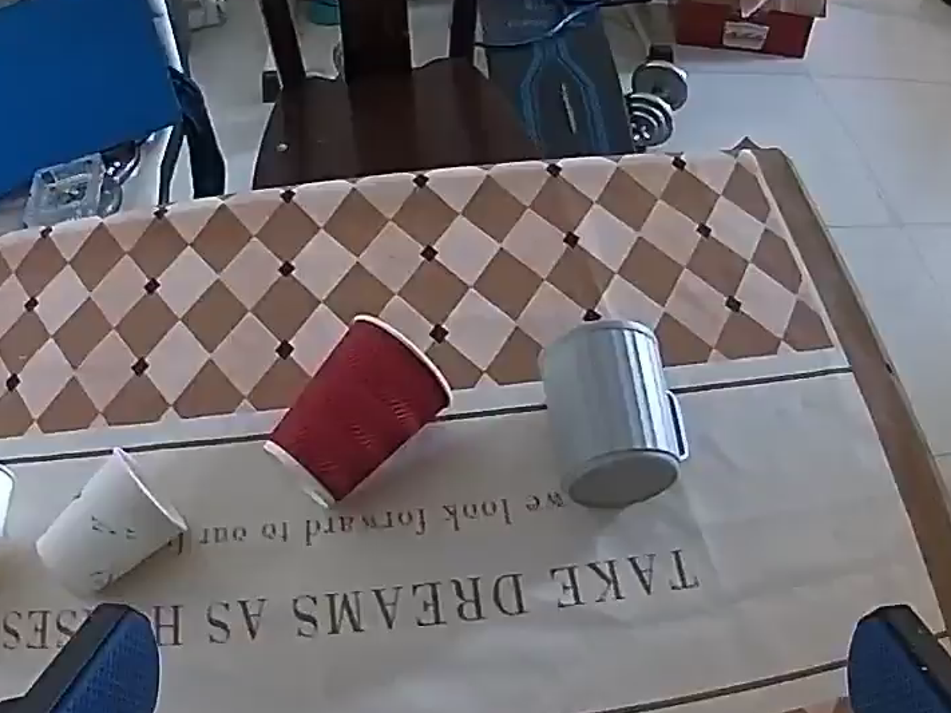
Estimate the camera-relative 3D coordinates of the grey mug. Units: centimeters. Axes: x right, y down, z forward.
(6.9, 1.8, 52.5)
